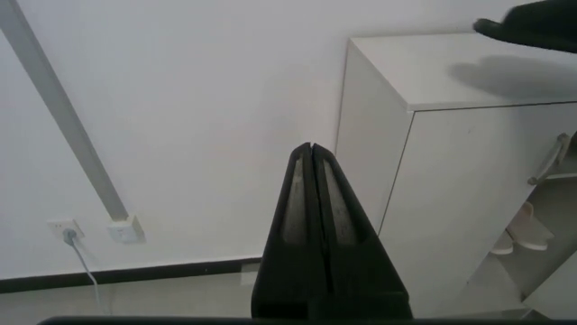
Query: Camera distance of pixel (163,205)? Measure in mm. Digits only.
Result: 581
Query: Estimate depth: the handle near (551,158). Measure in mm. Digits only.
Result: 314
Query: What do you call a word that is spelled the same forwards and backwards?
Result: A palindrome
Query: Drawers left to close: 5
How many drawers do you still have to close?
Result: 5 drawers
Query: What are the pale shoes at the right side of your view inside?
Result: The white cabinet
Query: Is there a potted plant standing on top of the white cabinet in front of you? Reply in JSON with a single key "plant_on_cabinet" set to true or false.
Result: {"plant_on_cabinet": false}
Query: Pixel (267,151) and pixel (425,235): which of them is farther from the lens?
Result: pixel (267,151)
Query: Pixel (47,309) is it farther from camera than pixel (480,247)?
Result: yes
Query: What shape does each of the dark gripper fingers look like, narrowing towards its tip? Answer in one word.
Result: Triangular
